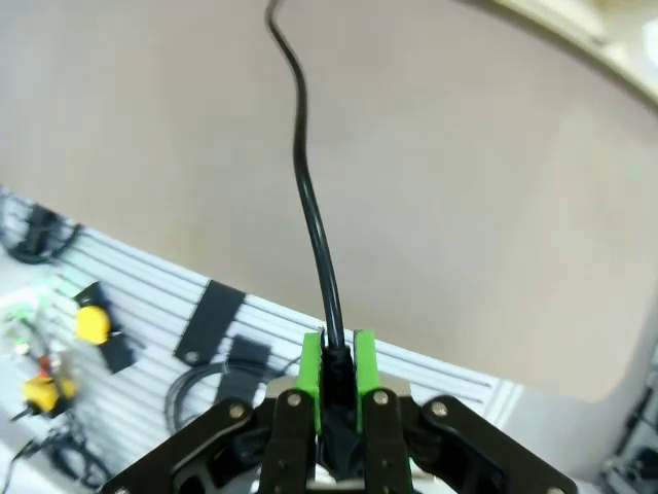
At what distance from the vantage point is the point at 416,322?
382 millimetres

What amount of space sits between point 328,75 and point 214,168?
0.511 feet

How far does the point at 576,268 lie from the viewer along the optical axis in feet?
1.23

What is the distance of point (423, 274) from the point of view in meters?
0.38

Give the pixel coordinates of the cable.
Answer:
(309, 197)

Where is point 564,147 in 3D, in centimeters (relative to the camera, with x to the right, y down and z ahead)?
(27.6, -12.6, 36.3)

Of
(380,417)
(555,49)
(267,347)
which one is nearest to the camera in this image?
(380,417)

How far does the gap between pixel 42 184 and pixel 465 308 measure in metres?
0.54

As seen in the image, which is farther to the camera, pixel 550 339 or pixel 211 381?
pixel 211 381

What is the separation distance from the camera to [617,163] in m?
0.36

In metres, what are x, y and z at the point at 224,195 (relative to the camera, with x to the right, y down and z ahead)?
(-0.110, -0.062, 0.375)

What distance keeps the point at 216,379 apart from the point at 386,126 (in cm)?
42.3

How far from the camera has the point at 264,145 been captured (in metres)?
0.37

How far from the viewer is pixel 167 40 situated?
362 millimetres

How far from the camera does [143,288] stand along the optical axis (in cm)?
52.7

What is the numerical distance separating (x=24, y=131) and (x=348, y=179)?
45.8cm

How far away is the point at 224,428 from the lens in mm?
90

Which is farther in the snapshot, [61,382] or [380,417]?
[61,382]
